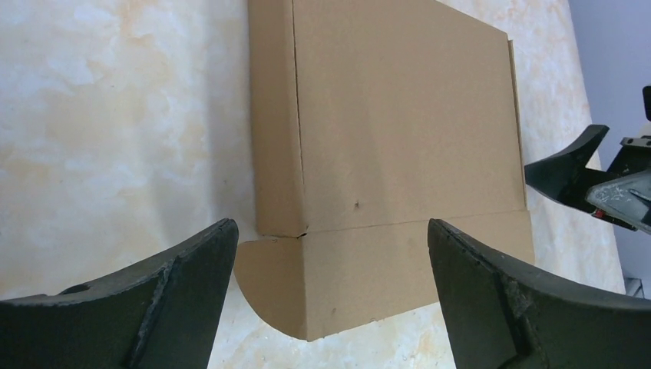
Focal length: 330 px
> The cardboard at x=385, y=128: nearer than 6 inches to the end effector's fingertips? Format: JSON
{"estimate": true}
